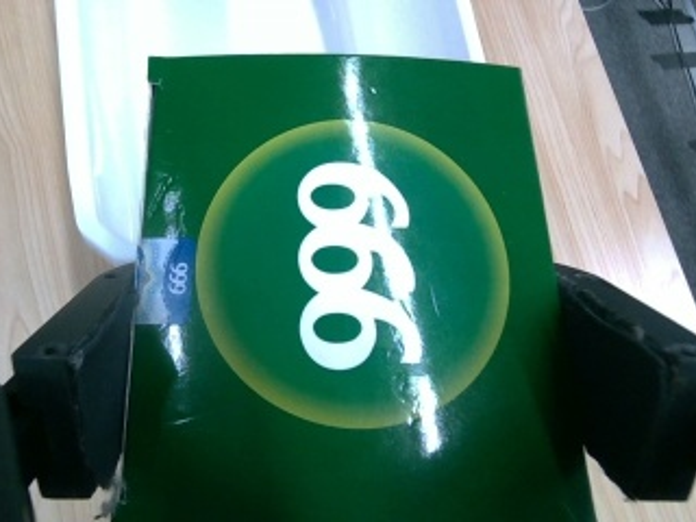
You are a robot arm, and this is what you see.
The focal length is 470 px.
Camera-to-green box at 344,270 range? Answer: The depth is 8.4cm.
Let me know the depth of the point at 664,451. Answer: The depth is 7.1cm.
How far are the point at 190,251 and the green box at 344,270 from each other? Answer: It comes to 2.7cm.
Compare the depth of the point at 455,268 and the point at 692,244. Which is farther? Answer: The point at 692,244 is deeper.
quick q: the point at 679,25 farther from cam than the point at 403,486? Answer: Yes
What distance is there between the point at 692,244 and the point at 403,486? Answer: Roughly 146.4cm.
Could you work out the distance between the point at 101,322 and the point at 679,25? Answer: Just about 178.8cm.
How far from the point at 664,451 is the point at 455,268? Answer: roughly 4.0cm
